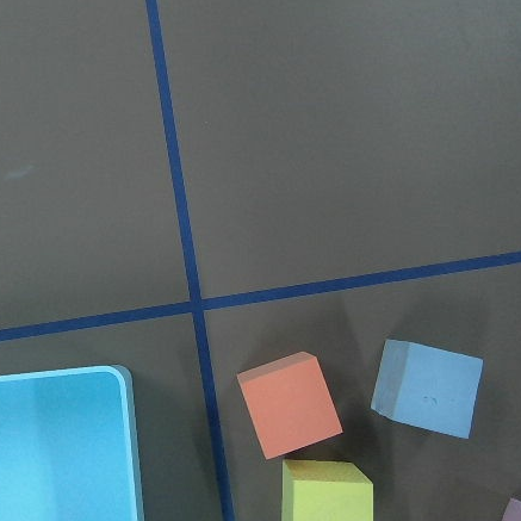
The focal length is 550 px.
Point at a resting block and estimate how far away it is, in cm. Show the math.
Pixel: (326, 494)
Edge pixels: (283, 500), (372, 500)
Size in pixels = 372 - 283 = 89 px
True size: about 6.9 cm
Depth = focal length * true size / size in pixels = 550 * 6.9 / 89 = 42.6 cm
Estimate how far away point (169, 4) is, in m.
0.512
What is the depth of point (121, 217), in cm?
49.6
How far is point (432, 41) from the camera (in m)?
0.504
